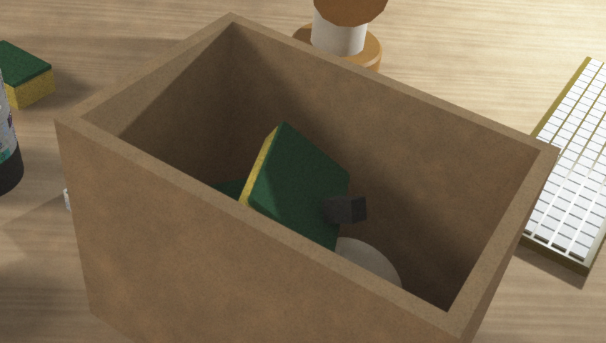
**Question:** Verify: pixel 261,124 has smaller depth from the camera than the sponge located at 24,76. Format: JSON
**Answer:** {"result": true}

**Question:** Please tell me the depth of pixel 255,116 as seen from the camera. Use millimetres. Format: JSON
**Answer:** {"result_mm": 624}

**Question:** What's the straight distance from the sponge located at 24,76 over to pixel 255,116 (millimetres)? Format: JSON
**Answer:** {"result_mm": 336}

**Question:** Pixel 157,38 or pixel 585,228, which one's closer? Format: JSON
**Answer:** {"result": "pixel 585,228"}

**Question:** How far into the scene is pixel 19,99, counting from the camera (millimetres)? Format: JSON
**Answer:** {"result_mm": 793}

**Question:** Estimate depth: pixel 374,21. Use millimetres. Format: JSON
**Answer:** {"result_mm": 1053}

